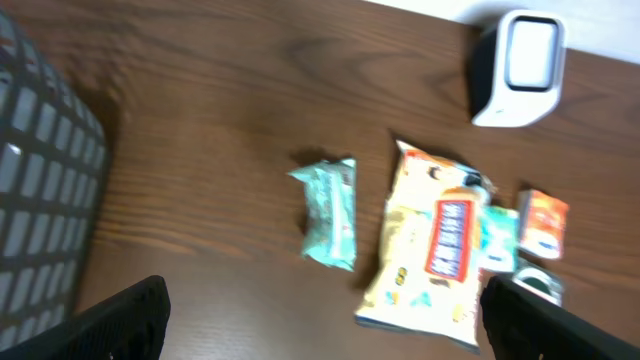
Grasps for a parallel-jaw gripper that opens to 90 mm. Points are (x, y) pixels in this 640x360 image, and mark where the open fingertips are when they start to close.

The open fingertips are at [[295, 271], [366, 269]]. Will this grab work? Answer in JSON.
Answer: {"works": false, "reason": "slips"}

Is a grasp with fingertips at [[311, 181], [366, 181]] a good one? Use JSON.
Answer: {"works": false, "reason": "finger_hits_object"}

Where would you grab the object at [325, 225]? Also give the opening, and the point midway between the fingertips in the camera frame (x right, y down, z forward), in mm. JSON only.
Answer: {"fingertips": [[298, 208], [358, 212]], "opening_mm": 70, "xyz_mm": [7, 33, 367]}

